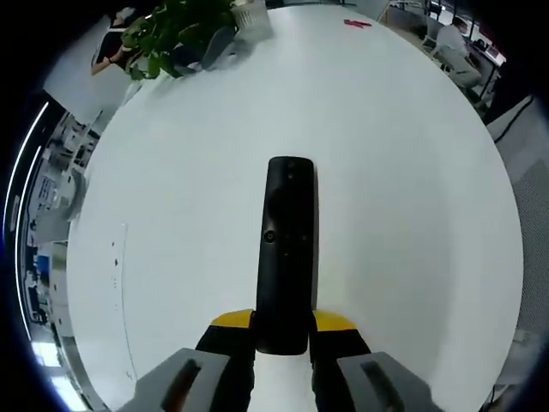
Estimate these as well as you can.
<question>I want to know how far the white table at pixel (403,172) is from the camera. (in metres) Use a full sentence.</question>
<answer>Along the camera's viewing axis, the white table at pixel (403,172) is 0.138 m out.</answer>
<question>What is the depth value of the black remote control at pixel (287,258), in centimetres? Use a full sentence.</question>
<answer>The camera is separated from the black remote control at pixel (287,258) by 11.6 cm.</answer>
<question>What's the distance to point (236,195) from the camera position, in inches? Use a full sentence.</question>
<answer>The camera is separated from point (236,195) by 6.4 in.</answer>
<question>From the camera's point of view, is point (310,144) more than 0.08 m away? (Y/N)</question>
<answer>Y</answer>
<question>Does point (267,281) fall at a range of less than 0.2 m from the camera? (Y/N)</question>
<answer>Y</answer>
